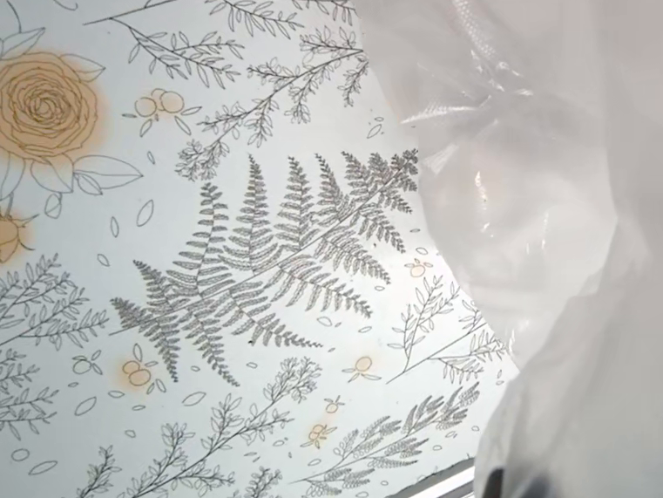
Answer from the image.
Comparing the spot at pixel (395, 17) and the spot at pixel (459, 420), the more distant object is the spot at pixel (459, 420).
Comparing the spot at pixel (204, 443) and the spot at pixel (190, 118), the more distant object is the spot at pixel (204, 443).
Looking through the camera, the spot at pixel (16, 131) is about twenty-nine centimetres away.
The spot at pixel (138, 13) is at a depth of twenty-eight centimetres.
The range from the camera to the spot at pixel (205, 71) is twenty-nine centimetres.
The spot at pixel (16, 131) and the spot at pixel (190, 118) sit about seven centimetres from each other.
